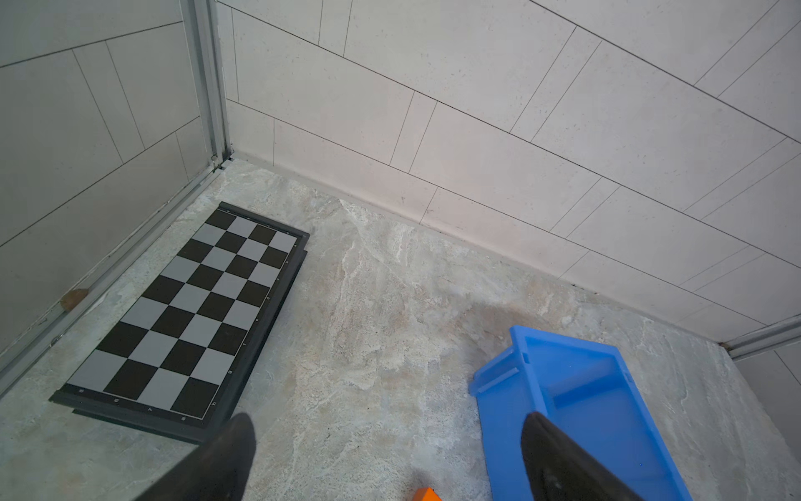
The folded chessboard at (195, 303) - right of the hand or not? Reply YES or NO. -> NO
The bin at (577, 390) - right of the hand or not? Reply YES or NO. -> YES
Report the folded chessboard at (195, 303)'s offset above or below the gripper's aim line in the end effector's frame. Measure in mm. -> For the arm to point straight at the folded chessboard at (195, 303), its up/down shift in the gripper's own frame is 79 millimetres down.
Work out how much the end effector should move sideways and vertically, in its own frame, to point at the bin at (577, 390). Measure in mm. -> The alignment correction needed for the bin at (577, 390) in the end effector's frame is 246 millimetres right and 229 millimetres down.
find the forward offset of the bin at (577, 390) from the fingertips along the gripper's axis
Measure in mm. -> Measured along the approach axis, the fingertips are short of the bin at (577, 390) by 195 millimetres.
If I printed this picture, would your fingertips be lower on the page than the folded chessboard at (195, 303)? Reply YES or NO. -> YES.
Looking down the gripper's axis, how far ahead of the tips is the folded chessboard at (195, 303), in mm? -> The fingertips would come level with the folded chessboard at (195, 303) after a forward move of 172 millimetres.
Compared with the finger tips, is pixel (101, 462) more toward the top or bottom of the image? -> Pixel (101, 462) is closer to the bottom edge than the finger tips.
